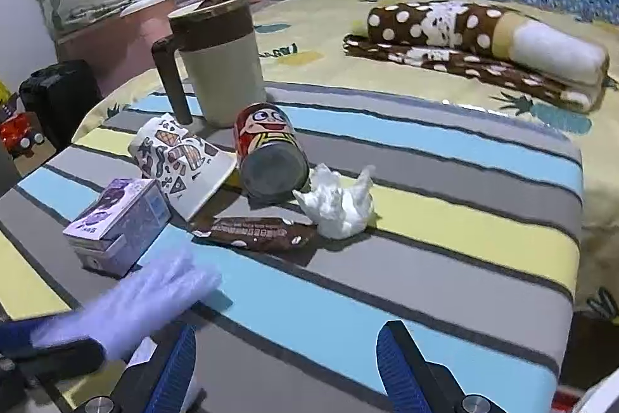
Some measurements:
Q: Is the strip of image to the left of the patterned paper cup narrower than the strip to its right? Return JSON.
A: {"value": "yes"}
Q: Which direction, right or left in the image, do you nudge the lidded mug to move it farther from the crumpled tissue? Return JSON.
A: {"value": "left"}
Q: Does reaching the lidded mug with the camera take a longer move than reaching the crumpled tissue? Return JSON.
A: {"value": "yes"}
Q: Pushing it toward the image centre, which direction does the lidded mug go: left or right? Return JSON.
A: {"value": "right"}
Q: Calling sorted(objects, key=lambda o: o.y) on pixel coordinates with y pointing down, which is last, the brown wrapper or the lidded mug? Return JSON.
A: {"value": "the brown wrapper"}
